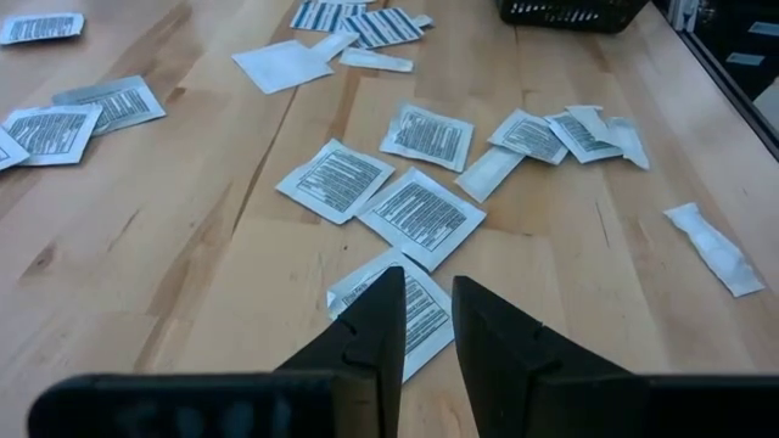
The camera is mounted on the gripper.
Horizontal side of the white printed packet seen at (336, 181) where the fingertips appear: right
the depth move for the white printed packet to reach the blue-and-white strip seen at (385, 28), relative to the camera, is farther
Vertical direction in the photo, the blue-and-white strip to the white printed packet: down.
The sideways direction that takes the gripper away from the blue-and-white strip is right.
